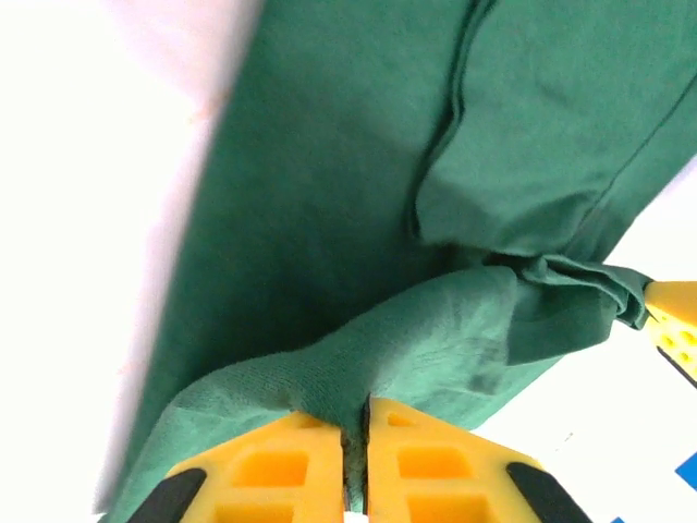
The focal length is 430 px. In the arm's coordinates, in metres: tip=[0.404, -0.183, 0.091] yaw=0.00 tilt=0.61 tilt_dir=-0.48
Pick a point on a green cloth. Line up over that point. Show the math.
Green cloth: pixel (429, 169)
Going straight down, the gripper lands at: (250, 265)
Offset right in the image ≈ 0.066 m
Offset up in the image ≈ 0.015 m
Image right, in the arm's axes = (cos(yaw), sin(yaw)) = (cos(0.00), sin(0.00)) = (1.000, 0.000)
Image up, in the arm's axes = (-sin(yaw), cos(yaw)) = (0.000, 1.000)
Move = offset right × image right + offset up × image up = 0.066 × (1.000, 0.000) + 0.015 × (0.000, 1.000) = (0.066, 0.015) m
Goal = tip + move = (0.404, -0.183) + (0.066, 0.015) = (0.470, -0.168) m
Distance to move = √(0.066² + 0.015²) = 0.068 m
Lined up before moving (within 0.02 m)? 0.068 ≥ 0.02, so no
